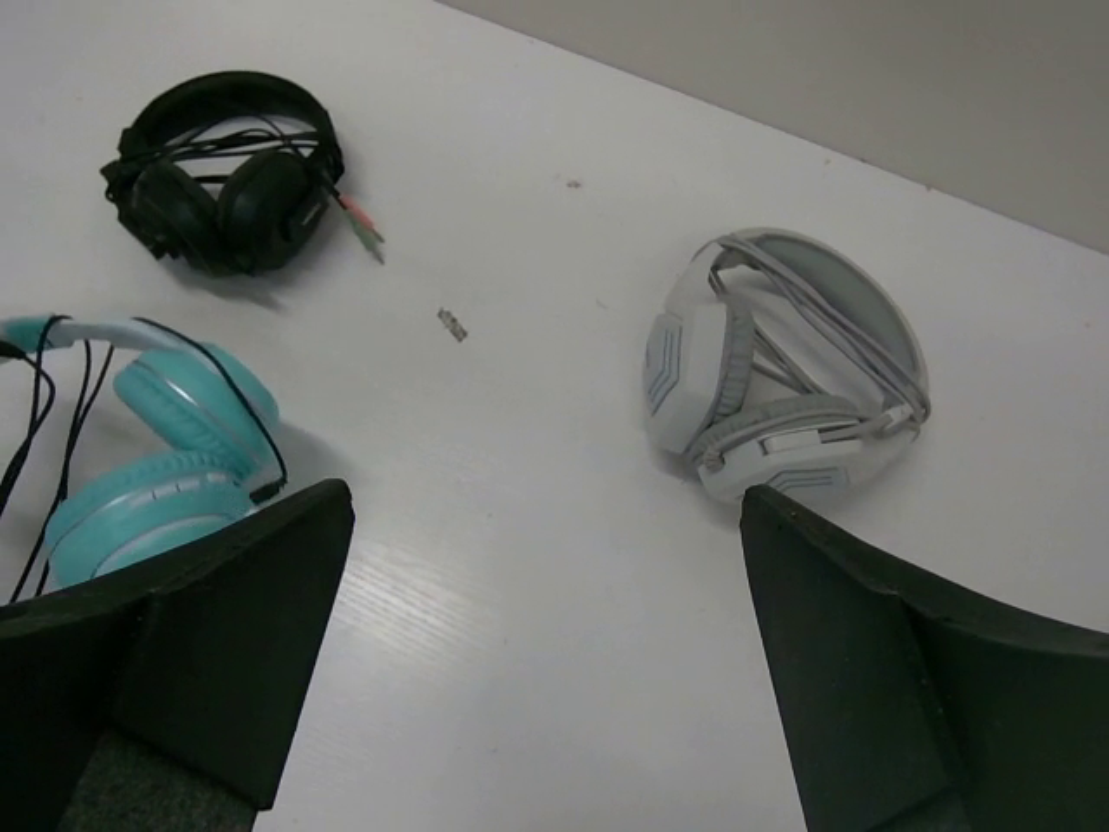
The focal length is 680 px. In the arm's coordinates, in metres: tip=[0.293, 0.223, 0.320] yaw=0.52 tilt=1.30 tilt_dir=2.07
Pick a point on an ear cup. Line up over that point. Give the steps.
Ear cup: pixel (163, 501)
Going straight down, the gripper lands at: (537, 644)
Error right in the picture ≈ -0.179 m
Error up in the picture ≈ 0.050 m
Picture right, in the arm's axes = (cos(yaw), sin(yaw)) = (cos(0.52), sin(0.52)) = (0.868, 0.497)
Picture up, in the arm's axes = (-sin(yaw), cos(yaw)) = (-0.497, 0.868)
Move = error right × picture right + error up × picture up = -0.179 × (0.868, 0.497) + 0.050 × (-0.497, 0.868) = (-0.180, -0.046) m
Target = tip + move = (0.293, 0.223) + (-0.180, -0.046) = (0.113, 0.177) m
Length of the move = √((-0.180)² + (-0.046)²) = 0.186 m
Lined up before moving (within 0.02 m)? 0.186 ≥ 0.02, so no
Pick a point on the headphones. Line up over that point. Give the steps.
Headphones: pixel (810, 442)
Going straight down, the gripper lands at: (537, 644)
Error right in the picture ≈ 0.154 m
Error up in the picture ≈ 0.101 m
Picture right, in the arm's axes = (cos(yaw), sin(yaw)) = (cos(0.52), sin(0.52)) = (0.868, 0.497)
Picture up, in the arm's axes = (-sin(yaw), cos(yaw)) = (-0.497, 0.868)
Move = error right × picture right + error up × picture up = 0.154 × (0.868, 0.497) + 0.101 × (-0.497, 0.868) = (0.083, 0.164) m
Target = tip + move = (0.293, 0.223) + (0.083, 0.164) = (0.376, 0.387) m
Length of the move = √(0.083² + 0.164²) = 0.184 m
Lined up before moving (within 0.02 m)? 0.184 ≥ 0.02, so no
